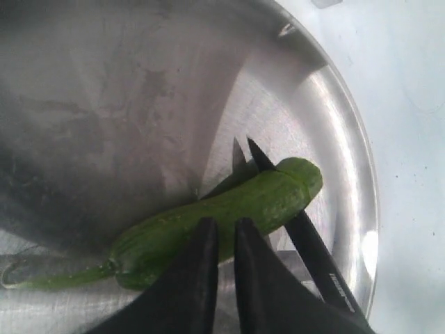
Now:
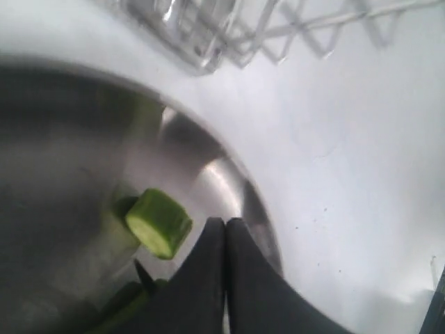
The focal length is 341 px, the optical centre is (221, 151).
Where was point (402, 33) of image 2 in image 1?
out of view
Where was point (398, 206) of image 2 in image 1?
out of view
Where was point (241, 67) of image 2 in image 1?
[357, 6]
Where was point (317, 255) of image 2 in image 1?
[410, 211]
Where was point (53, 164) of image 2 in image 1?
[198, 63]
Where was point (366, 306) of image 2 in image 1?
out of view
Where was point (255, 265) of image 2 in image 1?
on the gripper
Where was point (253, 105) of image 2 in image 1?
[365, 45]
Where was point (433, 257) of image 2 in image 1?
out of view
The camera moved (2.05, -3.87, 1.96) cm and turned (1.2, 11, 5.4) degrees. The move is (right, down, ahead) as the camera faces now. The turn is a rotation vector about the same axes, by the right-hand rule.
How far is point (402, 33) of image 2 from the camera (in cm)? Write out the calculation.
Same point in image 1: out of view, so can't triangulate
Depth by eye ≈ 38.2 cm
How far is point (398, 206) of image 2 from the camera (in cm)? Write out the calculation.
Same point in image 1: out of view, so can't triangulate
Depth by eye ≈ 38.3 cm
